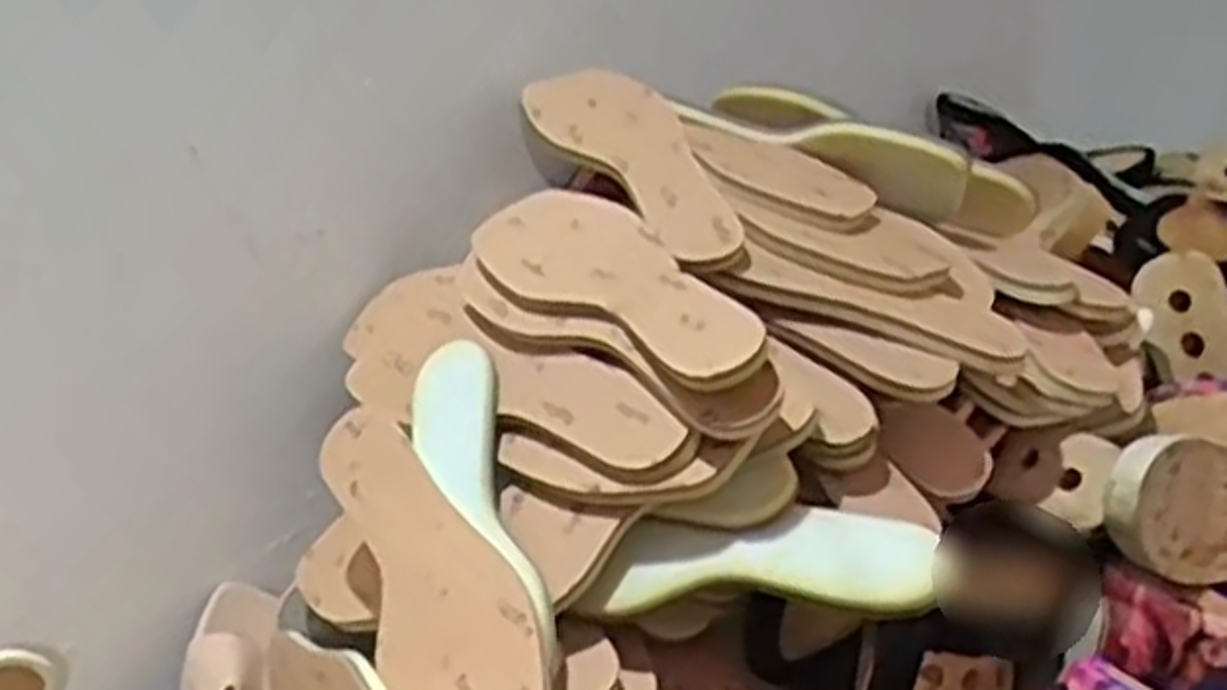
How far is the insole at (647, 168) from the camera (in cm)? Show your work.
Opposite edges: (529, 83), (741, 248)
Actual size ≈ 17.1 cm
Apparent size = √((741 − 529)² + (248 − 83)²) = 269 px
Focal length ≈ 1300 px
Depth = focal length × actual size / apparent size = 1300 × 17.1 / 269 = 82.6 cm
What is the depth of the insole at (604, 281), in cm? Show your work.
Opposite edges: (479, 226), (764, 360)
Actual size ≈ 17.5 cm
Apparent size = √((764 − 479)² + (360 − 226)²) = 315 px
Depth = focal length × actual size / apparent size = 1300 × 17.5 / 315 = 72.2 cm
